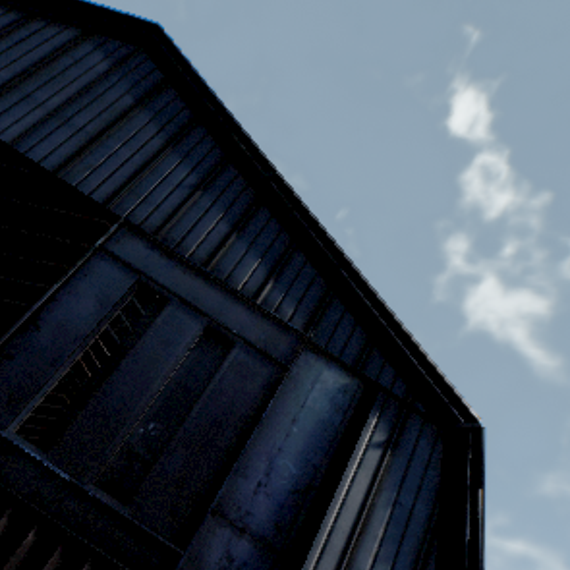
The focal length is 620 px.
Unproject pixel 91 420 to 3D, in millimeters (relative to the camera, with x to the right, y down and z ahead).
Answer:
(-3247, 2275, 9843)

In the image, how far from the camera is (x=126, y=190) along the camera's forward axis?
13.9 meters

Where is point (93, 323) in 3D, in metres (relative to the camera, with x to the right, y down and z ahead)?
(-3.54, 0.73, 11.09)

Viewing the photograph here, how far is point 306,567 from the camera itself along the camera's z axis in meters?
9.98

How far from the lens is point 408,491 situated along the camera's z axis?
1186cm

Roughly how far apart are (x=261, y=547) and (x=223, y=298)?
201 inches

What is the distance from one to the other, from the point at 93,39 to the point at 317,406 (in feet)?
37.1

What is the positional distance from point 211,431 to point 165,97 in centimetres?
944

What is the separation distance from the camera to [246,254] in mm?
14130

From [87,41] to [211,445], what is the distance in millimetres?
11512

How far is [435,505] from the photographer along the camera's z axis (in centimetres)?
1192

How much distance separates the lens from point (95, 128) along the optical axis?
14.7 metres

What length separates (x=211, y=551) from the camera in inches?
371

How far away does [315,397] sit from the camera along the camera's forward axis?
486 inches

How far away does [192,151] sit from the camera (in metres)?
15.6

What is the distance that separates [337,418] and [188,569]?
174 inches

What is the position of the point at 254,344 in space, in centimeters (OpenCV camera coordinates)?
(-64, 124, 1228)

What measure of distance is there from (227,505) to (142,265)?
514 cm
